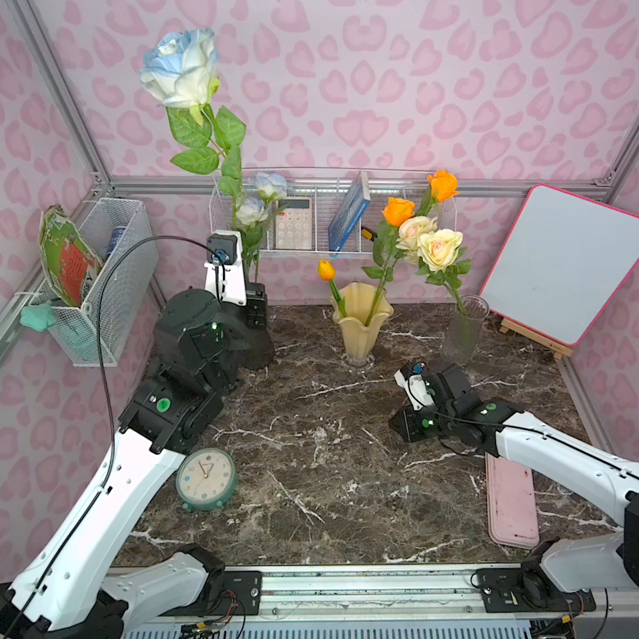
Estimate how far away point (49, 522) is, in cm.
79.7
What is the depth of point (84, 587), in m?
0.381
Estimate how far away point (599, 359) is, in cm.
106.0
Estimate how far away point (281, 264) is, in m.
1.176
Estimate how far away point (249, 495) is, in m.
0.871
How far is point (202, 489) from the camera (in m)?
0.850
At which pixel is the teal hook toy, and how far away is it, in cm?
(39, 317), 63.7 cm
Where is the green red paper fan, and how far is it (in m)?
(69, 262), 0.769 m
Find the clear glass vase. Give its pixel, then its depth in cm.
(471, 309), 100.2 cm
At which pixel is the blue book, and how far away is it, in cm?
(347, 219), 91.3 cm
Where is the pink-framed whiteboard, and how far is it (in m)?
(557, 268), 0.926 m
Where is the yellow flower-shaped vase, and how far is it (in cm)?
(358, 335), 94.0 cm
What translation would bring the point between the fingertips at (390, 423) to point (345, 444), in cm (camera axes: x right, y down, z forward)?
-9.2, 7.0, 9.7
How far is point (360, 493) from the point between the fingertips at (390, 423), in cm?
17.0
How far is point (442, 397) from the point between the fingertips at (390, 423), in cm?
19.9
